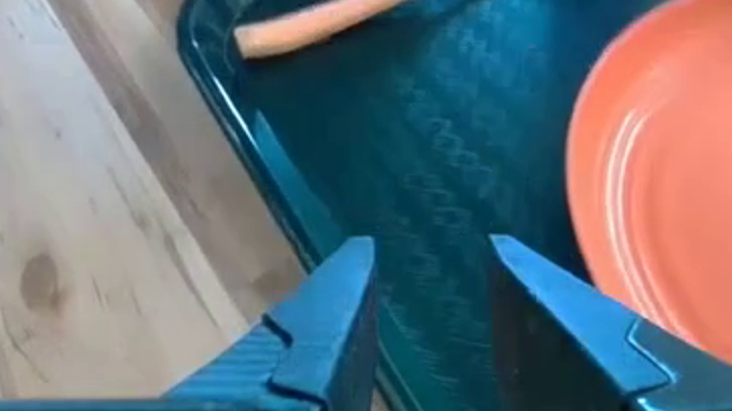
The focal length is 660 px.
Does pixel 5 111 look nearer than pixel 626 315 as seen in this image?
No

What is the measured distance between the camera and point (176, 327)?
0.276 metres

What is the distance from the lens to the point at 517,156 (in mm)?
305

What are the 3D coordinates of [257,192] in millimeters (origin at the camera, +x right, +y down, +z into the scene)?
(-51, -7, 307)

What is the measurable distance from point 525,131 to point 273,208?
0.124 m

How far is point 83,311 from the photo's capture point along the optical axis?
284 millimetres

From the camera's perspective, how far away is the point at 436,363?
256 millimetres

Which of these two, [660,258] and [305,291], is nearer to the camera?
[305,291]

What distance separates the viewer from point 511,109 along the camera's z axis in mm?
319

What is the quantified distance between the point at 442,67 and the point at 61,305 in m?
0.212

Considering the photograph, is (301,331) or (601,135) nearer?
(301,331)

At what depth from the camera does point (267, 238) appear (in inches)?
11.58

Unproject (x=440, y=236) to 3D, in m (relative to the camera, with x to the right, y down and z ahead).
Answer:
(0.032, 0.013, 0.285)

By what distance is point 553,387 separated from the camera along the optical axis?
0.251 ft

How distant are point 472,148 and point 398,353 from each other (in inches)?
4.17

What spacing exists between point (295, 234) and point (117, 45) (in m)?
0.178

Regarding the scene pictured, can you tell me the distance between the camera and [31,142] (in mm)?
341

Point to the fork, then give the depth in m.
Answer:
(345,9), 0.349 m
